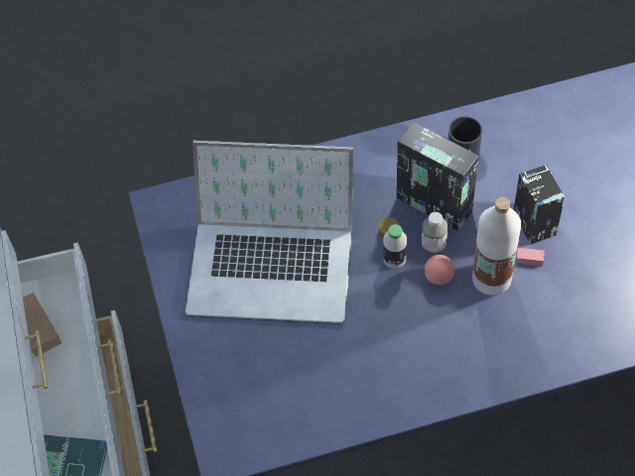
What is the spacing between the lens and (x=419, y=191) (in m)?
3.060

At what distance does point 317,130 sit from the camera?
13.889 ft

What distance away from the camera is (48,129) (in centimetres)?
427.6

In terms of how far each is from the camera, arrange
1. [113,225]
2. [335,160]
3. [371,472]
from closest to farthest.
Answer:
[335,160] < [371,472] < [113,225]

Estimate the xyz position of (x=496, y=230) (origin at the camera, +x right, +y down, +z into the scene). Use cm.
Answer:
(37.2, -1.5, 279.2)

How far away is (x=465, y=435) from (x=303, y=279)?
90.5cm

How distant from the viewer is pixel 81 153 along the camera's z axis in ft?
13.854

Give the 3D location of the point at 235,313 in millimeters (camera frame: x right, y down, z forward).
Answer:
(-182, 169, 2988)

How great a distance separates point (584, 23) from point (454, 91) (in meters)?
0.517

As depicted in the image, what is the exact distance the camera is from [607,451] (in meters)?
3.638

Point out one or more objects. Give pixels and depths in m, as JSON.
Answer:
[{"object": "box", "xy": [436, 175], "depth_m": 2.961}, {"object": "bottle", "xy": [496, 248], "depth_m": 2.829}]

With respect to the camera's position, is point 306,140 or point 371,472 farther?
point 306,140

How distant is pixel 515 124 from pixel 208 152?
764mm

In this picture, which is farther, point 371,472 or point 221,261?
point 371,472

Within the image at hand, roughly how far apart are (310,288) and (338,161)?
0.292 metres

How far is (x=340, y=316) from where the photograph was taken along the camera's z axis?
297.4 cm

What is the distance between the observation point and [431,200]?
3.059 metres

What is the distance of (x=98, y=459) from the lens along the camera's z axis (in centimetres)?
323.6
